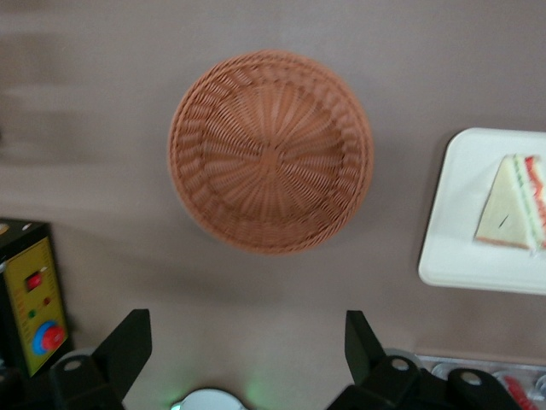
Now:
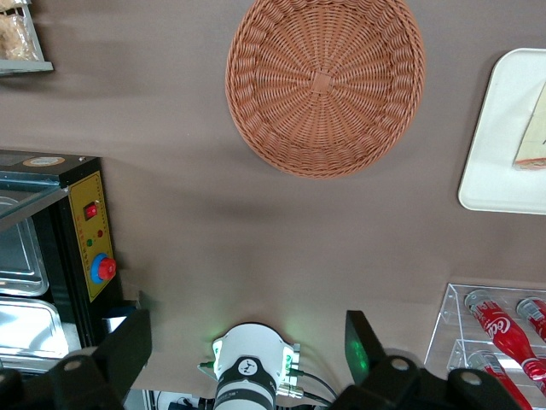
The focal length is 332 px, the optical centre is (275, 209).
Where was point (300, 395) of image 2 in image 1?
out of view
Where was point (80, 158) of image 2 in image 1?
[25, 226]
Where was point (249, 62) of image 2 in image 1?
[194, 137]
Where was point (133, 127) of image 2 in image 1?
[82, 194]
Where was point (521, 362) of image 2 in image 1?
out of view
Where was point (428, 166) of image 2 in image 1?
[386, 239]
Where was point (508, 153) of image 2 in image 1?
[467, 228]
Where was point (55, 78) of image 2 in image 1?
[2, 145]
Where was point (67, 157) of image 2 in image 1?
[12, 225]
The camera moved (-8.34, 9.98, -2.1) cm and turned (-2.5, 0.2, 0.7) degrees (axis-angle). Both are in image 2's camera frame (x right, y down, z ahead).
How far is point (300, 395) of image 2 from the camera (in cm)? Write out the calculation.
Match in image 1: out of view, so can't triangulate
Depth ≈ 80.2 cm
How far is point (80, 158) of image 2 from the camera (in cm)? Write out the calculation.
Match in image 1: (25, 226)
Lens distortion: small
Without the rotation = (25, 226) rotated by (2.5, -0.2, -0.7) degrees = (24, 215)
Parallax in y = 215 − 158 = 57 px
Pixels from centre = 215 − 209 = 6 px
Depth = (focal length × move down − pixels from centre × move ahead) / parallax = (332 × 9.98 − 6 × (-2.1)) / 57 = (3313.36 − (-12.6)) / 57 = 3325.96 / 57 = 58.4 cm
